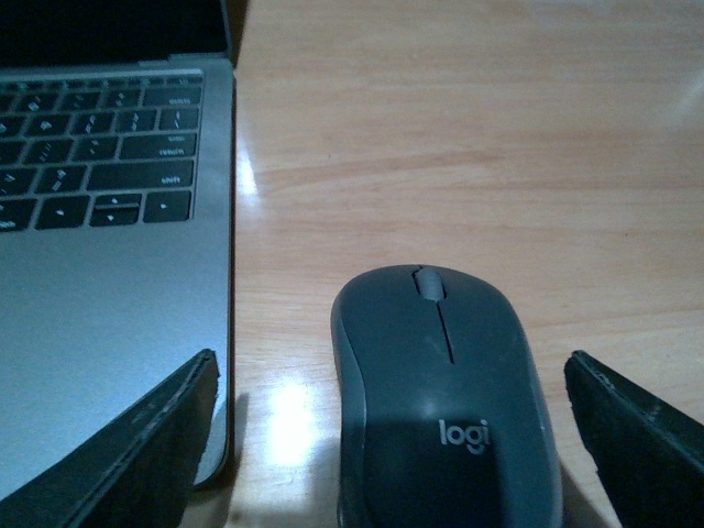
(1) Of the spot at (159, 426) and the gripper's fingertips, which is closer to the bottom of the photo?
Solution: the spot at (159, 426)
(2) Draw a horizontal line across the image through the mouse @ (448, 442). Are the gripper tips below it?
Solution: no
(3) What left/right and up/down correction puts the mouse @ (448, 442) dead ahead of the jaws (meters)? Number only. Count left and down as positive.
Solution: -0.013, 0.011
